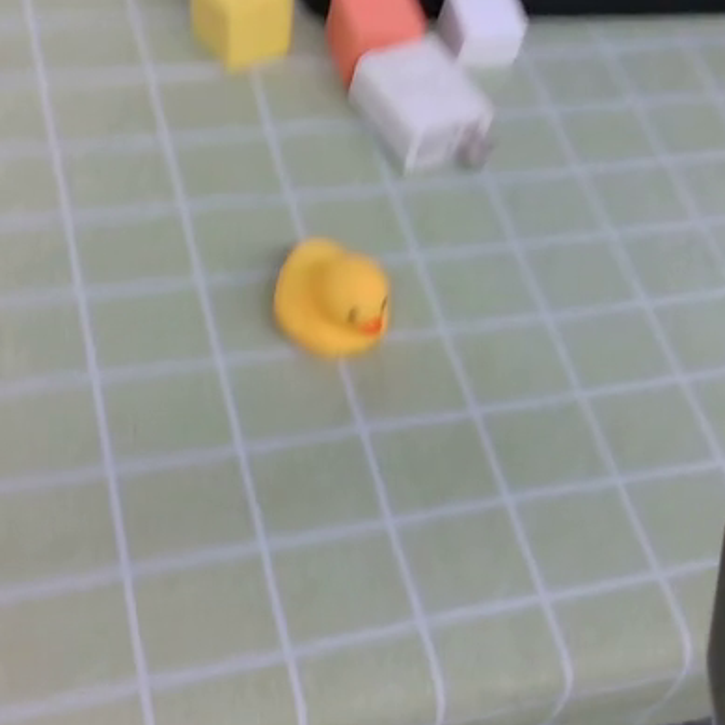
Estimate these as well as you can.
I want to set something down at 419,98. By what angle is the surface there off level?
3 deg
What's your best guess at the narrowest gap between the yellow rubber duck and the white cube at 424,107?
2.9 inches
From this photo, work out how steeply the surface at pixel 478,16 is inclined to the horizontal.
8 deg
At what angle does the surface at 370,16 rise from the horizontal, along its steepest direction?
6 deg
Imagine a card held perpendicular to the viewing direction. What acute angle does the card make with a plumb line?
56 deg
